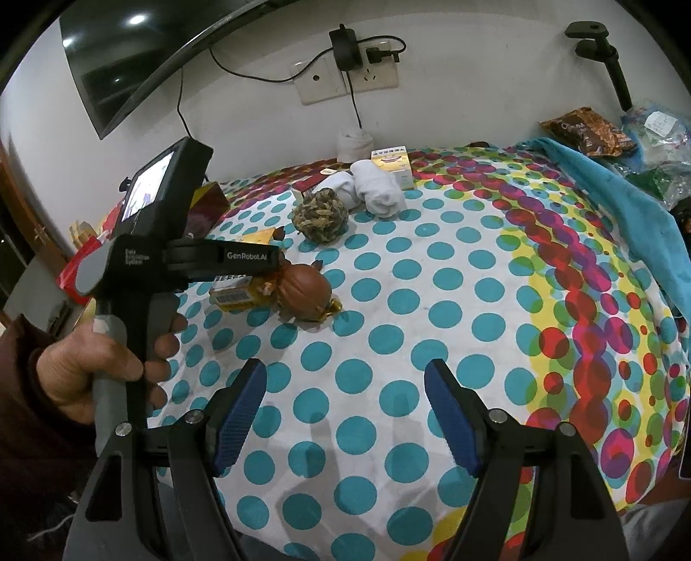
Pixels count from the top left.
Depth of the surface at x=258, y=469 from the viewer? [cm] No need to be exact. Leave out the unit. 14
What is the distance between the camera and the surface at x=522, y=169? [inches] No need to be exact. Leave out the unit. 11
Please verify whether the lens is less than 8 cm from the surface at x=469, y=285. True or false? false
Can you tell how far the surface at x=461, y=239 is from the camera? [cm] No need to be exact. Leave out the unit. 23
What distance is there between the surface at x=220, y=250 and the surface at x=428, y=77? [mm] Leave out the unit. 397
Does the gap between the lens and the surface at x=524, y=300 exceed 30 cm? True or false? false
